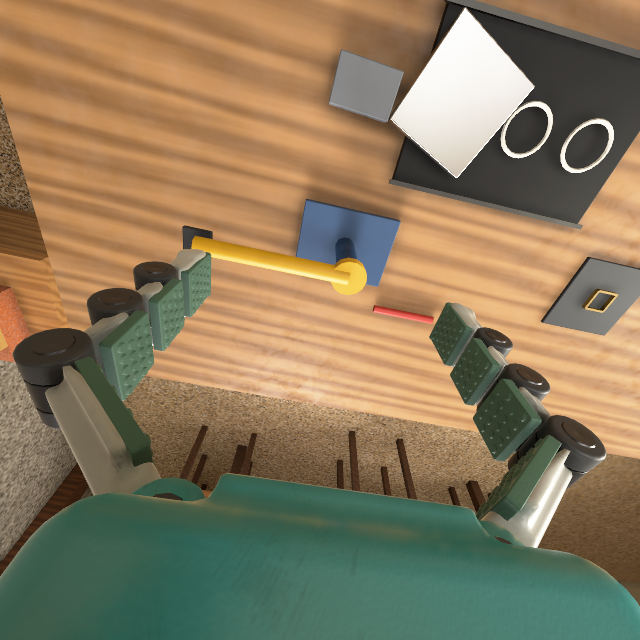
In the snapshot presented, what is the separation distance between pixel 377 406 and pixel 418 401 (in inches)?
4.25

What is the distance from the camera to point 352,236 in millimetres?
533

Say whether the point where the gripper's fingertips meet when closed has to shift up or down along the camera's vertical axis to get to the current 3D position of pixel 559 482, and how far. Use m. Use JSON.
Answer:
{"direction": "down", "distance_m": 0.054}

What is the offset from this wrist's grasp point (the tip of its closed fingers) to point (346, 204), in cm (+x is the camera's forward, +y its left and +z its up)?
(37.5, -4.3, 19.3)

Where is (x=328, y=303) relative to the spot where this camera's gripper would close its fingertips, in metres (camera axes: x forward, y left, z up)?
(0.483, -0.014, 0.024)

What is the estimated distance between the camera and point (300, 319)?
655mm

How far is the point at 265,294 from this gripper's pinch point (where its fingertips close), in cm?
49.2

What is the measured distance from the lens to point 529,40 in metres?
0.395

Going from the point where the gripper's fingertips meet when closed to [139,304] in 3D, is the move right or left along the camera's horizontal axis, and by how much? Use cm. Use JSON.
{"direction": "left", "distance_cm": 6.1}

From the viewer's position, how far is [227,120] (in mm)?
463

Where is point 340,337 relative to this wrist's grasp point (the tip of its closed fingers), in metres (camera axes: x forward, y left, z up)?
(0.529, -0.043, -0.051)

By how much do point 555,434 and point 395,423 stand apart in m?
2.162

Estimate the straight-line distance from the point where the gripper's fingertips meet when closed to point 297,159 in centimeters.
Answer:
42.5

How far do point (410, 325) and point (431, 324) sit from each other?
4.6cm

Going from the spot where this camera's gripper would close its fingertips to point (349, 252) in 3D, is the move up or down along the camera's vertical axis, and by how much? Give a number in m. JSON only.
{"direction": "up", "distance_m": 0.096}

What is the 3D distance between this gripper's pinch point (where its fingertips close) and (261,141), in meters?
0.439

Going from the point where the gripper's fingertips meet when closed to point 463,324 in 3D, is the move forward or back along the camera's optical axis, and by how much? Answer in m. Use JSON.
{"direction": "back", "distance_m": 0.018}

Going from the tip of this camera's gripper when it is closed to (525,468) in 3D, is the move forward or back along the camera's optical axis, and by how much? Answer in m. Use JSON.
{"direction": "back", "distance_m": 0.076}

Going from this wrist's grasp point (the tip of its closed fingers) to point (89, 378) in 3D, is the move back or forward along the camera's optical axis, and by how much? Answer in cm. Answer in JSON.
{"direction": "back", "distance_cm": 8.1}

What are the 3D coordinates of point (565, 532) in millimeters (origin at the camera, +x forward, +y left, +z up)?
(2853, -2364, -2047)
